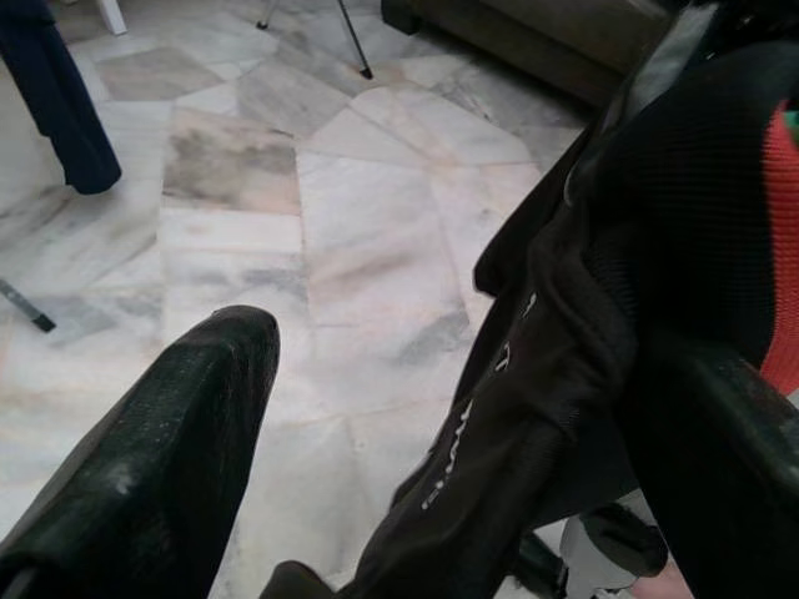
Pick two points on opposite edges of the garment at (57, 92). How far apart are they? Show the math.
Real size ≈ 10.2 cm
Opposite edges: (29, 107), (81, 81)
Size in the image = √((81 − 29)² + (107 − 81)²) = 58 px
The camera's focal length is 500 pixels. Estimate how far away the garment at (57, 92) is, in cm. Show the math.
Distance from the camera = focal length × real size ÷ size in the image = 500 × 10.2 ÷ 58 = 87.9 cm
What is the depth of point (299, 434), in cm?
87.5
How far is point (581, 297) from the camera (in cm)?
8.6
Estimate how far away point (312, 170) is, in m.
1.227
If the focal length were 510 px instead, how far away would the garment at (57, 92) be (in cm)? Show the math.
Distance from the camera = focal length × real size ÷ size in the image = 510 × 10.2 ÷ 58 = 89.7 cm
